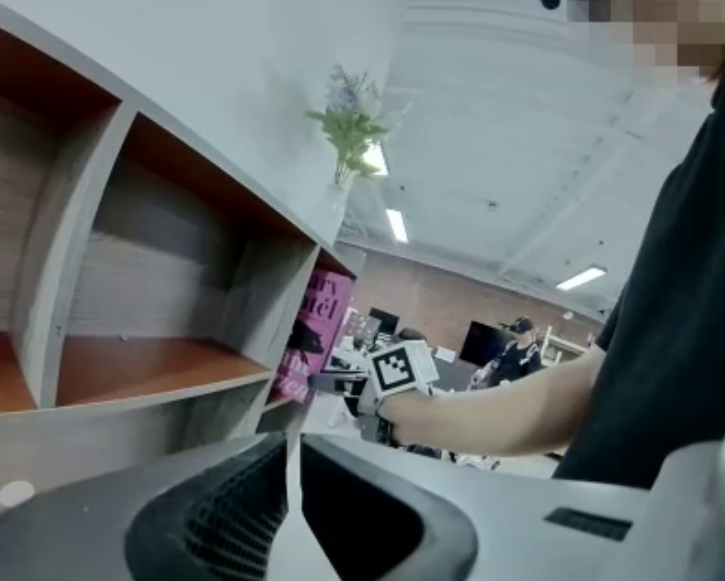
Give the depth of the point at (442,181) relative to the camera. 3.111 metres
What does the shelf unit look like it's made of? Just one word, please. Wood
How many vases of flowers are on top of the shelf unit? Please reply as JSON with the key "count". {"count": 1}
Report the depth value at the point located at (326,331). 0.497 metres
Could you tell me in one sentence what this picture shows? A tilted view from a gripper shows a person in a dark top reaching toward a pink book at the end of a shelf unit, with a busy workspace and another person in the background.
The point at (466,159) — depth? 2.596 metres
